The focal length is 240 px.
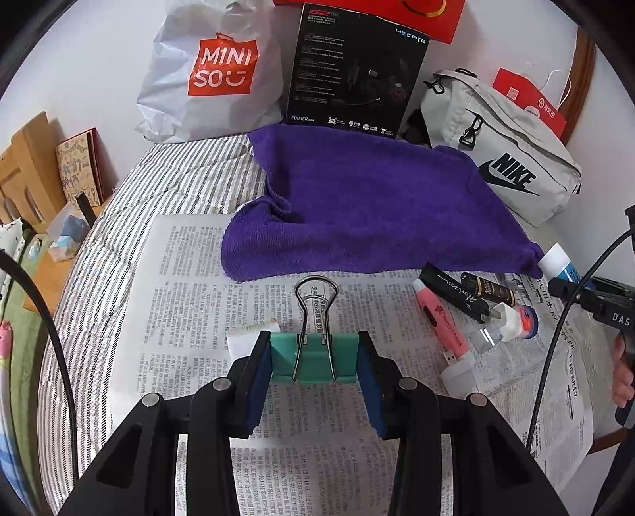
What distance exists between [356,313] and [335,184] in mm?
157

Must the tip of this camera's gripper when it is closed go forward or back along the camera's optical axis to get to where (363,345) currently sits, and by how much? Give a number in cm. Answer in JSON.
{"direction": "back", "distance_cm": 3.0}

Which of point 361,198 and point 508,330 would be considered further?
point 361,198

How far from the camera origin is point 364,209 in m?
0.24

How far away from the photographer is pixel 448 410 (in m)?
0.06

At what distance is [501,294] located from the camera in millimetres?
201

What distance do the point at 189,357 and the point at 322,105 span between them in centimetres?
40.7

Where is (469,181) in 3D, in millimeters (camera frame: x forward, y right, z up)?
(320, 257, 155)

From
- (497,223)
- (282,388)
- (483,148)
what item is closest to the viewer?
(282,388)

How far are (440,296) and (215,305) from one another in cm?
18.6

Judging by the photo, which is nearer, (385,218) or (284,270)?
(284,270)

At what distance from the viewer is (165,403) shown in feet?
0.21

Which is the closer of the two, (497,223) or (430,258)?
(430,258)

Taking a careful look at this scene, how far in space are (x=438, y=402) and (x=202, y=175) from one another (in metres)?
0.31

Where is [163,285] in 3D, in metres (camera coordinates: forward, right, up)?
(0.165, -0.117, -0.007)

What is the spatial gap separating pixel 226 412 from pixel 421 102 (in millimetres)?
553

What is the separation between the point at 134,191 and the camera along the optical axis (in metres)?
0.23

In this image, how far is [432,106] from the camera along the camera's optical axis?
13.53 inches

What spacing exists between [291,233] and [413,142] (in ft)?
1.34

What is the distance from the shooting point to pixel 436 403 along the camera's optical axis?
0.06 meters

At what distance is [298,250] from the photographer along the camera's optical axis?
17.5 cm

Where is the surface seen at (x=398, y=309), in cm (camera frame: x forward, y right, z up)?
(18.6, 6.8, -2.6)

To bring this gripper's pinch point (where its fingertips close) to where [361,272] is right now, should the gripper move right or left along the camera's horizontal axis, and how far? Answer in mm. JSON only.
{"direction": "right", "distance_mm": 40}

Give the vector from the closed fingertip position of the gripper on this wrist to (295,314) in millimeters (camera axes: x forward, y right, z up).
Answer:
(40, -12, 8)

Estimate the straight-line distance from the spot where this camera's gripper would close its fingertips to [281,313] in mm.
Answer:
46

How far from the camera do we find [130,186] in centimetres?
23.3

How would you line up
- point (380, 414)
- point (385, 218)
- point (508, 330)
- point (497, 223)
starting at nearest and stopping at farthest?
point (380, 414) → point (508, 330) → point (385, 218) → point (497, 223)
